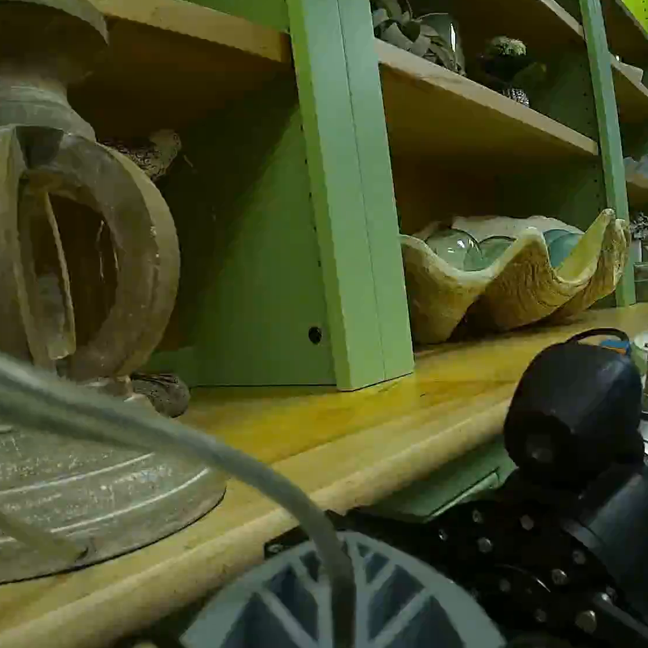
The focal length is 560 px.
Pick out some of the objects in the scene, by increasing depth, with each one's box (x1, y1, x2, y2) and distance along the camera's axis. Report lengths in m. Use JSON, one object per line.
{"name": "bird figurine", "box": [104, 129, 182, 184], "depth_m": 0.485}
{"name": "glass ball", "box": [425, 228, 485, 271], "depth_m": 0.829}

